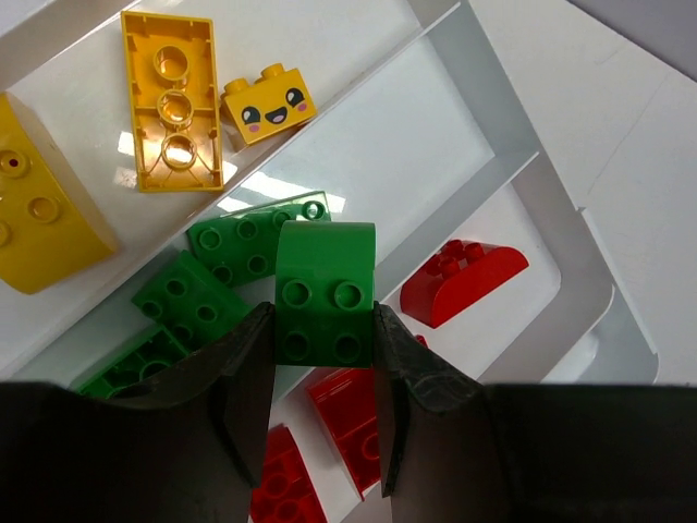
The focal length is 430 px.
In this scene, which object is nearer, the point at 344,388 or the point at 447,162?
the point at 344,388

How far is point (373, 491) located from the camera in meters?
0.248

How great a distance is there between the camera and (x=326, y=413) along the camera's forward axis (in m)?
0.190

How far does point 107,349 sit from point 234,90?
0.399 feet

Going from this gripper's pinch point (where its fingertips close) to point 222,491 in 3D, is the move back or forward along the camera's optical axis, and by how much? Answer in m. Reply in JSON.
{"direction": "back", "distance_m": 0.070}

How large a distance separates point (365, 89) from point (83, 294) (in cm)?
15.8

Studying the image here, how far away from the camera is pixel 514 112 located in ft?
0.685

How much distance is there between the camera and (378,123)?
0.214 metres

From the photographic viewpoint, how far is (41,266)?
144 millimetres

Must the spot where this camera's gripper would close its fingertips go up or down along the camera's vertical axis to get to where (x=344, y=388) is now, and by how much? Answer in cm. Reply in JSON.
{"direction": "down", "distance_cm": 4.0}

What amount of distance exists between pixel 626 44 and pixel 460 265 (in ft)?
0.634

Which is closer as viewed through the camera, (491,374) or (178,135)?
(178,135)

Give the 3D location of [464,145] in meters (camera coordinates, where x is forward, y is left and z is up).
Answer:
(0.233, -0.068, 0.066)

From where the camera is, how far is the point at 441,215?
0.226m

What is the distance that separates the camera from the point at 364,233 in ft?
0.457

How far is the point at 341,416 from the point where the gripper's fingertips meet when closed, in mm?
65

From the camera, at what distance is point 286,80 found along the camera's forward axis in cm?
16.4

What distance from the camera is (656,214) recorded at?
12.02 inches

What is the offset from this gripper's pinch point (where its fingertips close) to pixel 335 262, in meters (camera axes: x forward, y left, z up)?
(-0.013, -0.004, 0.018)

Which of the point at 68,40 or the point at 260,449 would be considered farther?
the point at 68,40

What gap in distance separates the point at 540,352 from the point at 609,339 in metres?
0.074

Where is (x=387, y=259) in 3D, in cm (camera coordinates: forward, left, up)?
(22.5, -2.5, 0.3)

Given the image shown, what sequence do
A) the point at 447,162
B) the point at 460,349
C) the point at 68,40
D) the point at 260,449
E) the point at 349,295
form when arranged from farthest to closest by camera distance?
the point at 460,349, the point at 447,162, the point at 68,40, the point at 349,295, the point at 260,449

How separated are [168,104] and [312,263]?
0.088 metres

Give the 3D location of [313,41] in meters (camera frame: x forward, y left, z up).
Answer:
(0.196, 0.013, 0.103)

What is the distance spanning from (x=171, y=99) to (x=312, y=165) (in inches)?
2.68

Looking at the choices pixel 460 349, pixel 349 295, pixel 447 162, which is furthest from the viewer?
pixel 460 349
